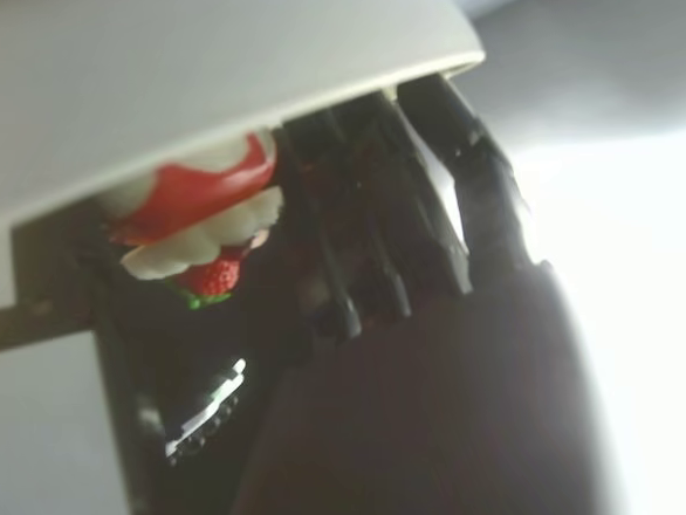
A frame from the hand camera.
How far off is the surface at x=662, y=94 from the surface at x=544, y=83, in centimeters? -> About 7.6 centimeters.
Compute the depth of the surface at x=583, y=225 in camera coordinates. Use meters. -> I'd estimate 0.282 meters.
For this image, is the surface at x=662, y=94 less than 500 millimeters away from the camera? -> yes
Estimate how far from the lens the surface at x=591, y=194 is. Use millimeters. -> Somewhere near 266 millimeters.
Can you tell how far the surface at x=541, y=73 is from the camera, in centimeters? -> It's roughly 26.3 centimeters from the lens.
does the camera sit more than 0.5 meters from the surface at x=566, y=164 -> no
